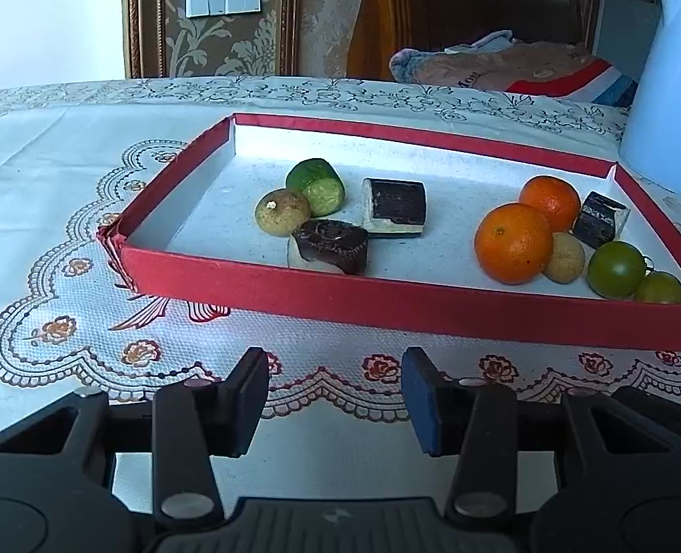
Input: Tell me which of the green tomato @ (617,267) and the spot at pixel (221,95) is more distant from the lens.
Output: The spot at pixel (221,95) is deeper.
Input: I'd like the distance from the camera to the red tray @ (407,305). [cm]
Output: The depth is 21.8 centimetres.
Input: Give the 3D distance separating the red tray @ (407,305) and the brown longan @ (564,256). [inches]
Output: ~4.2 inches
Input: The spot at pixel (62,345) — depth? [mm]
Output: Approximately 203 millimetres.
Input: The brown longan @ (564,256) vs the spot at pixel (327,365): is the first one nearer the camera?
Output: no
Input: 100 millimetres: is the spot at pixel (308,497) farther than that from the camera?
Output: yes
